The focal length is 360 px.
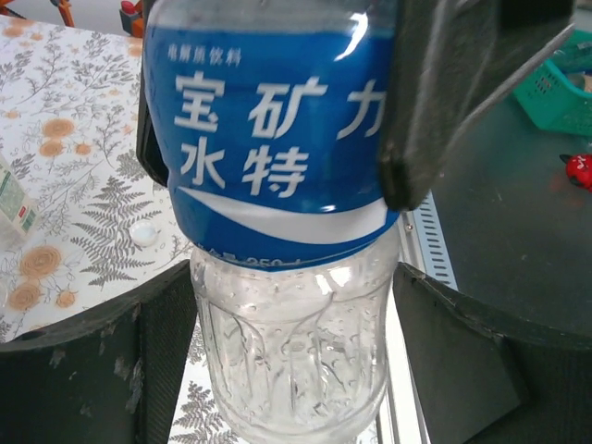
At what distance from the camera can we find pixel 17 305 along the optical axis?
367mm

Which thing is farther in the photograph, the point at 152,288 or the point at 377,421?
the point at 377,421

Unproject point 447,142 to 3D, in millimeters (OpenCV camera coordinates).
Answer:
(27, -14, 64)

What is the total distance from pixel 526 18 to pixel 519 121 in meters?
0.776

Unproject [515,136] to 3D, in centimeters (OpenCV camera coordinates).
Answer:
(43.5, -16.8, 70.0)

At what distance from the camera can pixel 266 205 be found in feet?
0.232

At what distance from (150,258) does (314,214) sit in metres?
0.392

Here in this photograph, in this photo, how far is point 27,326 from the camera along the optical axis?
35.8 cm

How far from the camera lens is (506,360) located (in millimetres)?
66

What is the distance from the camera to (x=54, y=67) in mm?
578

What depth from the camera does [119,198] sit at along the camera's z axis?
461mm

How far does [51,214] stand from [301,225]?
463 millimetres

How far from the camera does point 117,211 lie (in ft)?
1.476

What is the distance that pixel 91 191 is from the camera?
45.9 centimetres

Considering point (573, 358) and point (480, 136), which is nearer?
point (573, 358)

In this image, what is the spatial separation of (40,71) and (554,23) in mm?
694

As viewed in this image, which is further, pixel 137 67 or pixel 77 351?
pixel 137 67

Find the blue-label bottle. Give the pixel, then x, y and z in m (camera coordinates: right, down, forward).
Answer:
(278, 166), at (-0.002, -0.010, 0.066)
